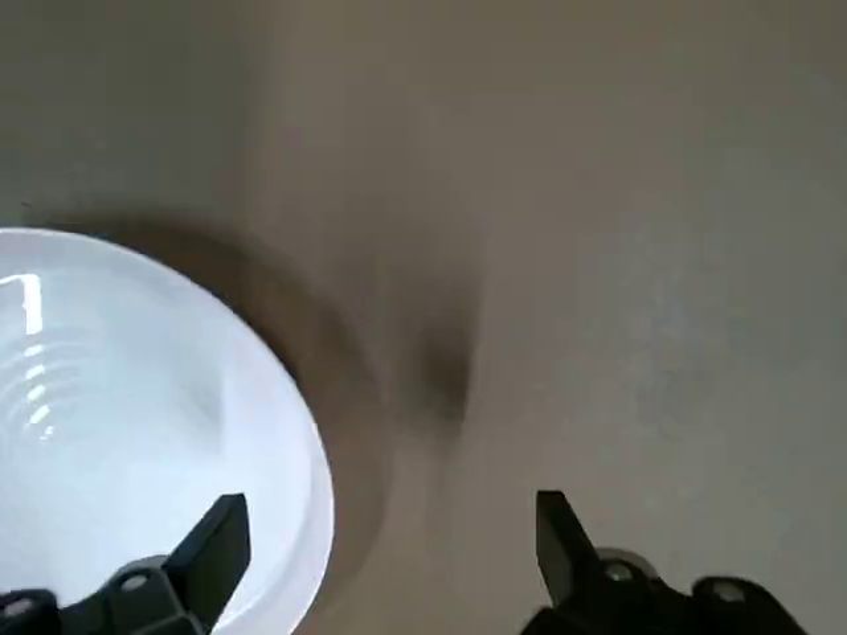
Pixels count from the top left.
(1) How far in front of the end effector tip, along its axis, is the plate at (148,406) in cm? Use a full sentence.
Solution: Counting only the direction the gripper points, the plate is ahead of the jaw tips by 3.7 centimeters.
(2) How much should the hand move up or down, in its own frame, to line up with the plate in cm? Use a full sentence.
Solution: The gripper's vertical error to the plate, expressed in its own frame, is 1.8 centimeters up.
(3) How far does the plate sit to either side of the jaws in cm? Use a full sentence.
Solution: The lateral move that lines the hand up with the plate is 9.5 centimeters to the left.
